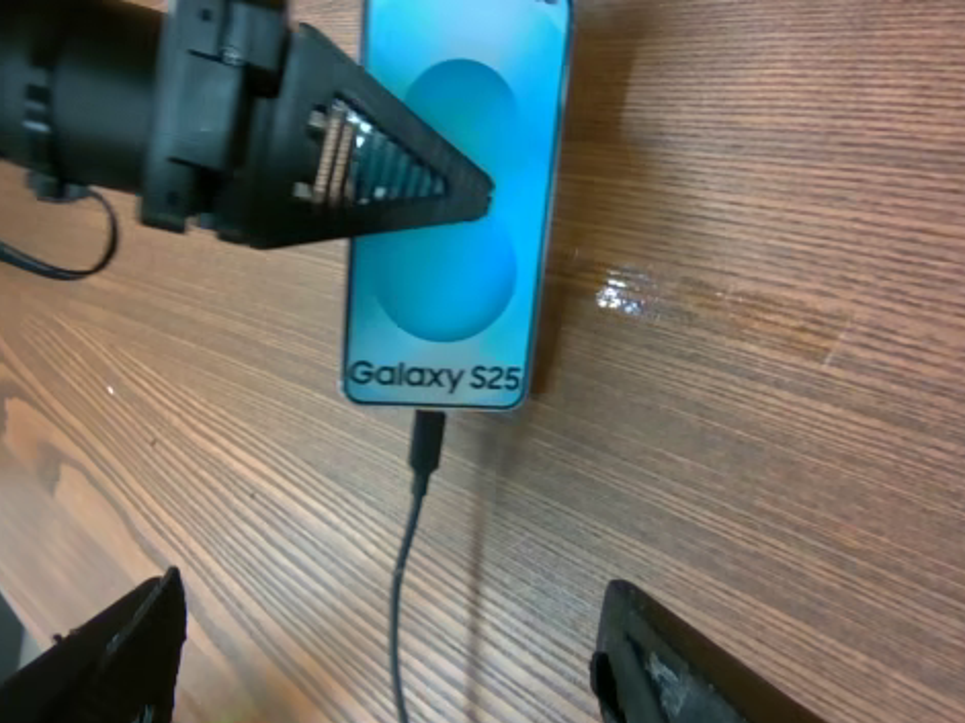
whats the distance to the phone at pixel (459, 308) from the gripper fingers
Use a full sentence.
Distance from the claw tips to the phone at pixel (459, 308) is estimated at 14.2 cm.
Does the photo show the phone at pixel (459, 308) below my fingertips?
No.
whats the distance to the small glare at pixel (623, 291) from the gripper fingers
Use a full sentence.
Distance from the claw tips to the small glare at pixel (623, 291) is estimated at 17.2 cm.
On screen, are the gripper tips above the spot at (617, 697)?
Yes.
